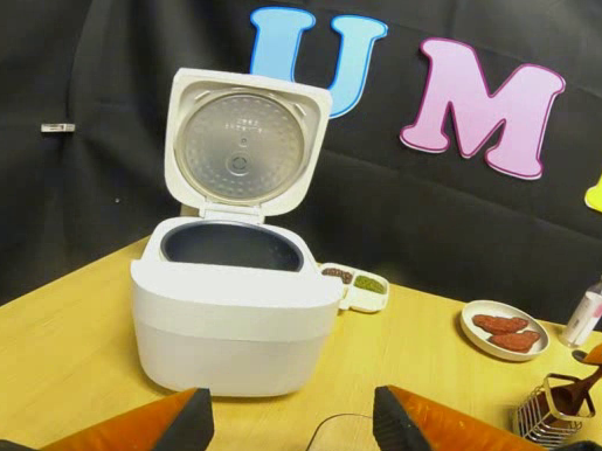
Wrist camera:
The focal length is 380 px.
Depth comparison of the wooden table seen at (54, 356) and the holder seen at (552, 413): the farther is the wooden table.
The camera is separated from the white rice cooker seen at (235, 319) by 0.35 m.
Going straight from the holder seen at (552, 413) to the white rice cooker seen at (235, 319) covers 0.39 m.
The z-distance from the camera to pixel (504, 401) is 0.45 m.
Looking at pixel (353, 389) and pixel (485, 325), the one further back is pixel (485, 325).
